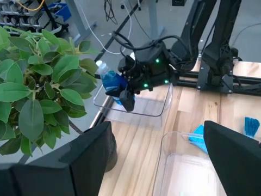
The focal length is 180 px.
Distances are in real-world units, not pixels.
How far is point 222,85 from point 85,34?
265.0cm

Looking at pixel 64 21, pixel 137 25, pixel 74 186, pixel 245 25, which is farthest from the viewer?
pixel 64 21

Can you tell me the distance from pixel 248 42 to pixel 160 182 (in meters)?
2.278

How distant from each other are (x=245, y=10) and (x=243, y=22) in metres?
0.354

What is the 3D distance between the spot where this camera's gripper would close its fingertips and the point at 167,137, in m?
0.470

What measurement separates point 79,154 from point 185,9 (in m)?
3.287

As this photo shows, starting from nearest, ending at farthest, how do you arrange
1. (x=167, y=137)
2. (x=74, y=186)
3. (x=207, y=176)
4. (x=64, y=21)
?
(x=74, y=186) → (x=207, y=176) → (x=167, y=137) → (x=64, y=21)

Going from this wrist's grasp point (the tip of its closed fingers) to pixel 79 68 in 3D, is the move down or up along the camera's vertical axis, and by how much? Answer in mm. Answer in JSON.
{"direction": "up", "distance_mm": 59}

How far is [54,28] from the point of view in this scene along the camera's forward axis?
283.6 centimetres

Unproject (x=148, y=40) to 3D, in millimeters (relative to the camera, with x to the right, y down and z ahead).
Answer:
(248, -796, 2437)

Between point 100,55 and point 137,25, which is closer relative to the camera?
point 100,55

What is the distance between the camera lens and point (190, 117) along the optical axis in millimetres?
586

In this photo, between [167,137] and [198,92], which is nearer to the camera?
[167,137]

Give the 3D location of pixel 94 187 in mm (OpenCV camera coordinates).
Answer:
(-16, 41, 80)

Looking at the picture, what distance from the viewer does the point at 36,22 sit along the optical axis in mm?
2599

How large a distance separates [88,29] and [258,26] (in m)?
2.500

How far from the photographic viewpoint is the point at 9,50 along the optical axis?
241 mm

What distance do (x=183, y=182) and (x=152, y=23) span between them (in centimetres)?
224.6

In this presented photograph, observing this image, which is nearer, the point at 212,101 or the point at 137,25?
the point at 212,101

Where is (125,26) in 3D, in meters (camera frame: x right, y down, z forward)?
(-0.079, -1.144, 2.833)

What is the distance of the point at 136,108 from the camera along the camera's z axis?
65.7 centimetres

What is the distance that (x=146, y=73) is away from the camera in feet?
1.564

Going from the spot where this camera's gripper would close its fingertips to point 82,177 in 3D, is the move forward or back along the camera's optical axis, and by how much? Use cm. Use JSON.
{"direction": "back", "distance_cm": 4.0}

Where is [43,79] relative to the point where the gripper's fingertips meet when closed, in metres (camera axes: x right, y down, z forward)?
(-0.131, -0.044, 0.130)

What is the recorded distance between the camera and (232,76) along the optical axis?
2.055ft

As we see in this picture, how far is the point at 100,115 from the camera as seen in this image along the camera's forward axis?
0.651 m

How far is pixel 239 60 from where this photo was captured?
2.326 ft
